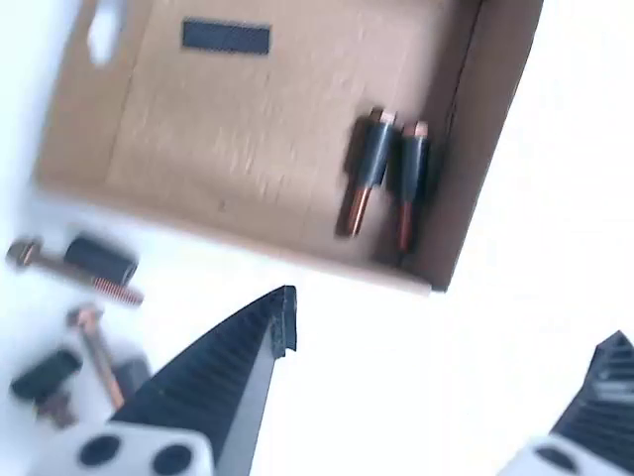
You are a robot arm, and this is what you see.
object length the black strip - 4.9 cm
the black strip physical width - 1.7 cm
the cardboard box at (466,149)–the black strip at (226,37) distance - 14.7 cm
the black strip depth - 25.2 cm
